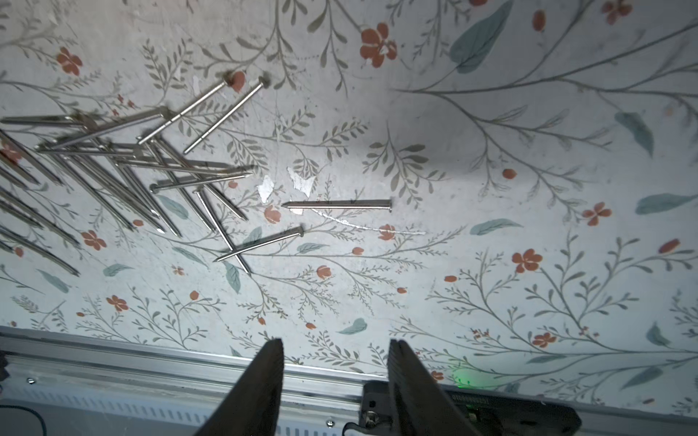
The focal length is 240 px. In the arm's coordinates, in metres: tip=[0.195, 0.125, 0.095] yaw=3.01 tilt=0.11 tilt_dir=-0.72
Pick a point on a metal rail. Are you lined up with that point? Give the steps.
Metal rail: at (151, 374)
Spot straight below the gripper: (352, 236)
Gap right in the picture ≈ -0.214 m
Gap up in the picture ≈ -0.173 m
Picture right, in the arm's axes = (cos(yaw), sin(yaw)) = (cos(3.01), sin(3.01)) = (-0.991, 0.131)
Picture up, in the arm's axes = (-sin(yaw), cos(yaw)) = (-0.131, -0.991)
Move = gap right · picture right + gap up · picture up = -0.214 · (-0.991, 0.131) + (-0.173) · (-0.131, -0.991) = (0.235, 0.143) m
Goal = tip + move = (0.195, 0.125) + (0.235, 0.143) = (0.430, 0.268) m
Distance to move = √(0.235² + 0.143²) = 0.275 m
Lined up (within 0.02 m)? 0.275 ≥ 0.02, so no
